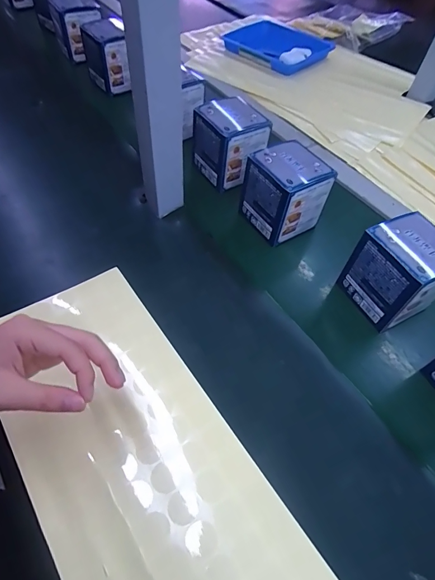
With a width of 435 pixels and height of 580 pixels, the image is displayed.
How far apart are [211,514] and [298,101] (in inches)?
28.03

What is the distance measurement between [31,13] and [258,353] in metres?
1.104

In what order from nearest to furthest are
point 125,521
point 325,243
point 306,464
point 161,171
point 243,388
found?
point 125,521 → point 306,464 → point 243,388 → point 161,171 → point 325,243

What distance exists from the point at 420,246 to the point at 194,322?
0.825ft

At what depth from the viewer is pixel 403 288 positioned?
358mm

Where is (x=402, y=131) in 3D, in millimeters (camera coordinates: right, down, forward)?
(334, -286, 637)

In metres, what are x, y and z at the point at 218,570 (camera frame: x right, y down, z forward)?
(0.001, 0.212, 0.268)

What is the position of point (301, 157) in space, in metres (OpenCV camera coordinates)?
(0.104, -0.164, 0.438)

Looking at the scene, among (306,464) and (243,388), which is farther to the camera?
(243,388)

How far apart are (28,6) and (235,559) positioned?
1245 millimetres

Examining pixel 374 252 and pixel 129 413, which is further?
pixel 374 252

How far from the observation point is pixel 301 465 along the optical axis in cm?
32.5

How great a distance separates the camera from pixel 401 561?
278 mm

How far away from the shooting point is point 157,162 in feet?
1.428

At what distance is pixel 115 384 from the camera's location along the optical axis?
9.91 inches

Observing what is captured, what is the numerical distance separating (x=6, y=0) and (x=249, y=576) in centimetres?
132.6

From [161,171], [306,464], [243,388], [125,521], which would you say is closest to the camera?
[125,521]

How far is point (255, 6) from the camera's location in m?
1.063

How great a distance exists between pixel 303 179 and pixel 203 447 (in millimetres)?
309

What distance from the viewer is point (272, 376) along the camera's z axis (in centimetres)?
36.3

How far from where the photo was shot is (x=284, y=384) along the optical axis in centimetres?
35.9

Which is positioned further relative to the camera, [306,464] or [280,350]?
[280,350]

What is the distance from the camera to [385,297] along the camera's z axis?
382 mm
